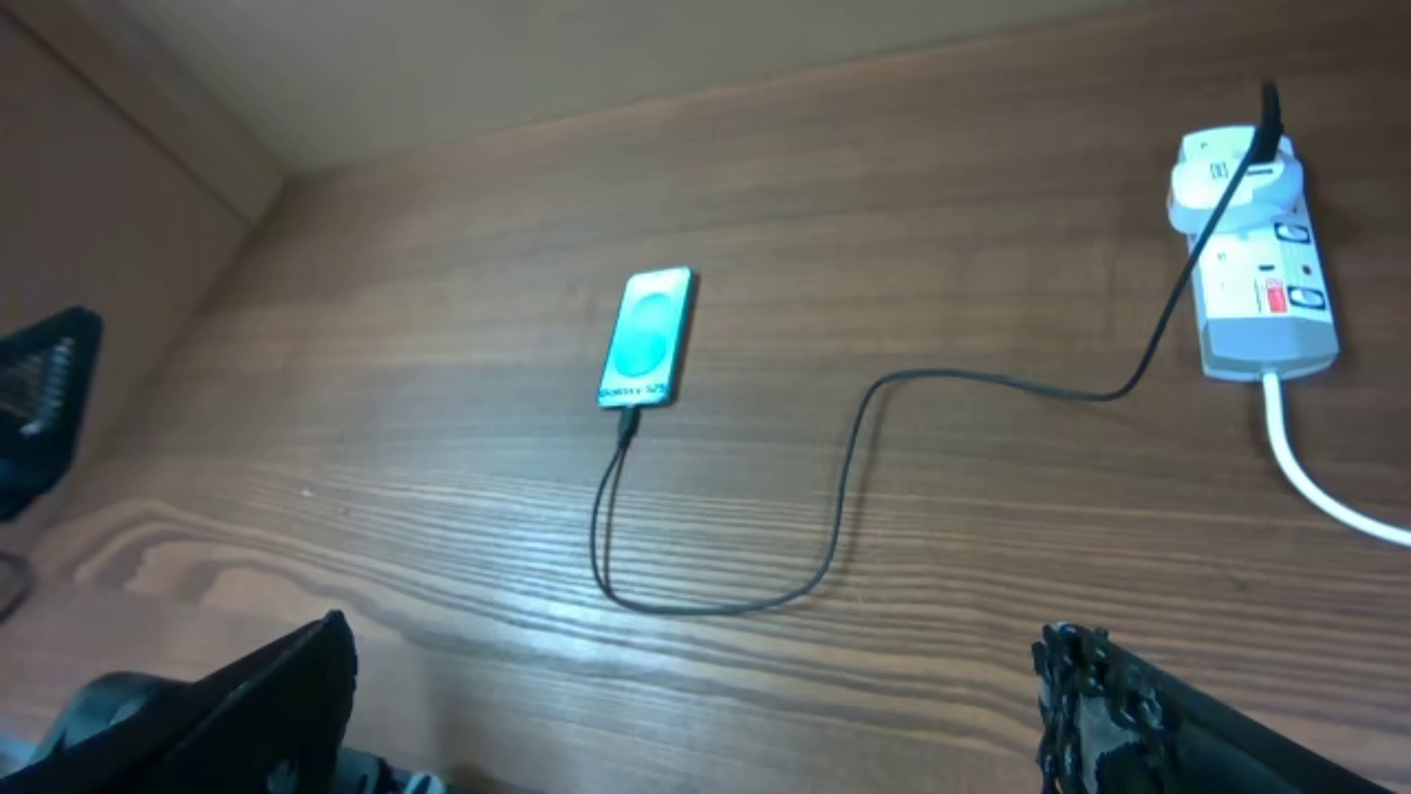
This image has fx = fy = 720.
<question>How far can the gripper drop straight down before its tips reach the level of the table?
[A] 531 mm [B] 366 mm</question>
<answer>B</answer>
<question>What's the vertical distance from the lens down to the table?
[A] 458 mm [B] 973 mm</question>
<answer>A</answer>
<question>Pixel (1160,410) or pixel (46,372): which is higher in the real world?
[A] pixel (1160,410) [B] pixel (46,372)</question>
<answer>B</answer>
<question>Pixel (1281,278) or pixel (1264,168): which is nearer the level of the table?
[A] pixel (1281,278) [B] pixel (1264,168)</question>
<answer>A</answer>
